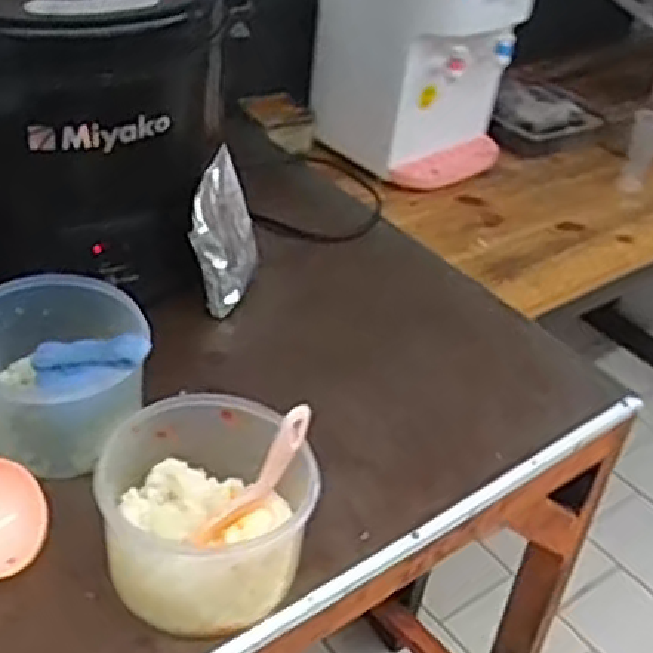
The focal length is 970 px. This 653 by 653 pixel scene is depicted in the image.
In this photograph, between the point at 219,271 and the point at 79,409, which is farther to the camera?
the point at 219,271

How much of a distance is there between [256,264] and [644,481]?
1221 mm

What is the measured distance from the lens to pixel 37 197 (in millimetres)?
1073

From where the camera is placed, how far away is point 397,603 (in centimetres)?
162.5

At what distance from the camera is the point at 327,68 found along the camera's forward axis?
1601 millimetres

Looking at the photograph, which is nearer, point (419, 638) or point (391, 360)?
point (391, 360)

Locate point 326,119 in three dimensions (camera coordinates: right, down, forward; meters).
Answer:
(0.000, -0.355, 1.661)

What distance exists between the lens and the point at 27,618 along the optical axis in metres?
0.790

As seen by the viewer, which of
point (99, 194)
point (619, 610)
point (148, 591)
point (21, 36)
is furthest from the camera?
point (619, 610)

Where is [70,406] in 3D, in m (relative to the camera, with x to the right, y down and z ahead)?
(-0.233, 0.073, 0.880)

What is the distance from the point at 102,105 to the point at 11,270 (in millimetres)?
218

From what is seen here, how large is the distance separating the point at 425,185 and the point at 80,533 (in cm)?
92.3

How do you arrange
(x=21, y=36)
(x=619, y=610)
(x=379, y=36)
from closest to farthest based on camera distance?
1. (x=21, y=36)
2. (x=379, y=36)
3. (x=619, y=610)

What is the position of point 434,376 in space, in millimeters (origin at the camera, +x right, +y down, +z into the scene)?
(119, 56, 1079)

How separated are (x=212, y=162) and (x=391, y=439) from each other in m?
0.382

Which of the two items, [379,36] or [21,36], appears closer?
[21,36]

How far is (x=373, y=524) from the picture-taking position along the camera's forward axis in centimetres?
93.1

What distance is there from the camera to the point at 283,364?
42.96 inches

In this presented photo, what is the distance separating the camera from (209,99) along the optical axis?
3.567 ft

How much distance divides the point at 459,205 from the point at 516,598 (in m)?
0.606

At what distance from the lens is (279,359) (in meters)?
1.102

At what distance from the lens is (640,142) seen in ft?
5.421

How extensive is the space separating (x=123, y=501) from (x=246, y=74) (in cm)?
97.9
